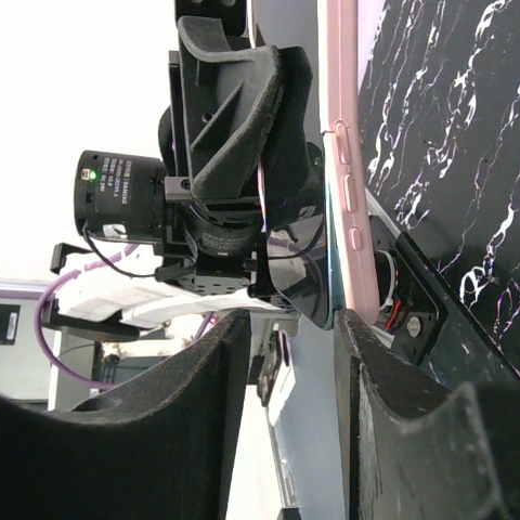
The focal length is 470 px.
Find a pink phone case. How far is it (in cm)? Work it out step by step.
Position in the image: (362, 259)
Edge pixels: (325, 163), (362, 161)
Size in the image = sqrt((362 - 325)**2 + (163 - 161)**2) = 37 px
Physical size ~ 1.3 cm
Distance = focal length * physical size / size in the image = 470 * 1.3 / 37 = 16.5 cm
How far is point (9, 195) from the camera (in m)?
0.657
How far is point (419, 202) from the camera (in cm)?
47.1
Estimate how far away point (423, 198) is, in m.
0.466
